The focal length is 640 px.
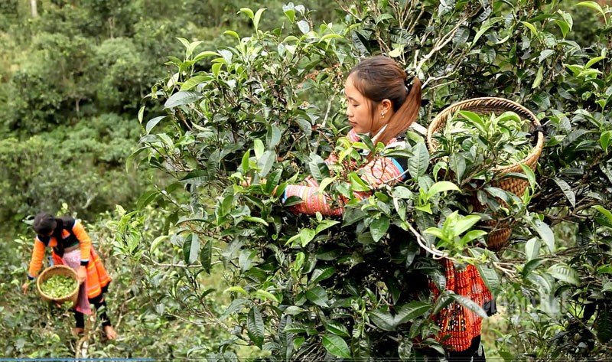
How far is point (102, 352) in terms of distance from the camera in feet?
10.5

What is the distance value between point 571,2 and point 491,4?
23.1ft

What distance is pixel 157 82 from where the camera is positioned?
66.6 inches

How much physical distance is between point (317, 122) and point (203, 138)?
1.68 feet

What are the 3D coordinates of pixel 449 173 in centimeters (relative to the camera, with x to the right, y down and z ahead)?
(32, -2, 143)

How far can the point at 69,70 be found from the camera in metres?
8.30

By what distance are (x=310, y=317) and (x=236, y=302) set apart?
17cm

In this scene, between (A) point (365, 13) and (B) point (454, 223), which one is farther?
(A) point (365, 13)

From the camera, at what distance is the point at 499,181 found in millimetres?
1419

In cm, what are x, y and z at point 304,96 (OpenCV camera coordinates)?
(-2, -93, 701)

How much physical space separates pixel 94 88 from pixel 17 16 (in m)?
2.66

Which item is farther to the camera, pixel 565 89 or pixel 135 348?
pixel 135 348

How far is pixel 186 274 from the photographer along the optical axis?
1.75m

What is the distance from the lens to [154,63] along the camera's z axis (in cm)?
807

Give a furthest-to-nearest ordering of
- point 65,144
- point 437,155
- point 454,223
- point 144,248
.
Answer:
1. point 65,144
2. point 144,248
3. point 437,155
4. point 454,223

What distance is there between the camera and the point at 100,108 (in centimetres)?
833

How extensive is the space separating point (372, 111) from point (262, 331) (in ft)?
2.06

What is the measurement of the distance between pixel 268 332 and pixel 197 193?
461mm

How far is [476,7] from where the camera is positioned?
1887mm

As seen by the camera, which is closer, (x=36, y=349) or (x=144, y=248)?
(x=144, y=248)

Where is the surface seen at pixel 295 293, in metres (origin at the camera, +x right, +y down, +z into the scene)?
(-0.02, 0.25, 1.43)

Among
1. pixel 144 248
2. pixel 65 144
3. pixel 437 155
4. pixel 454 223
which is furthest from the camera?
pixel 65 144

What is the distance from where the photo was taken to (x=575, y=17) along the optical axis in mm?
7969
